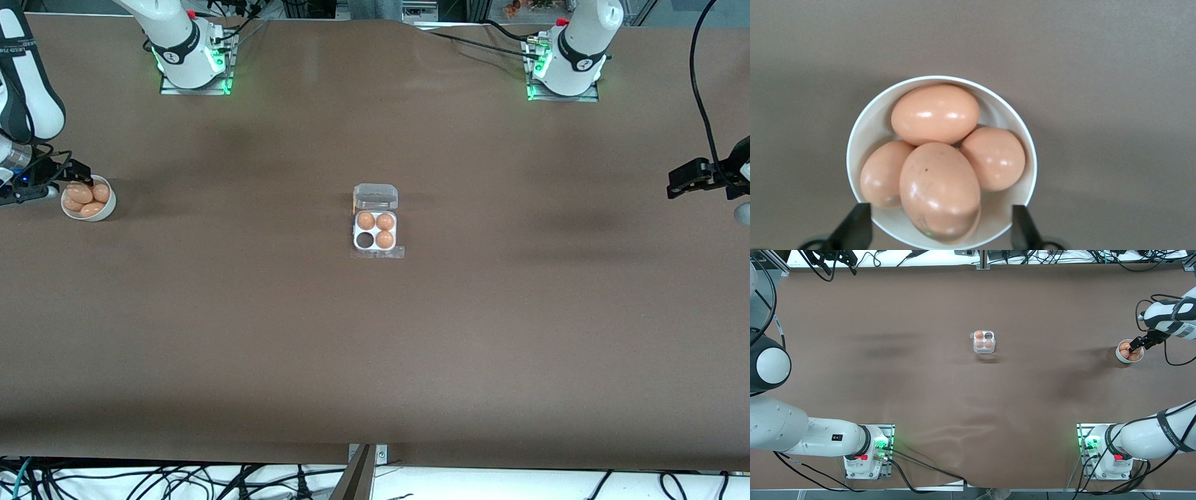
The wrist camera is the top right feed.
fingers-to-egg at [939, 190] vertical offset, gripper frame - 2.2 centimetres up
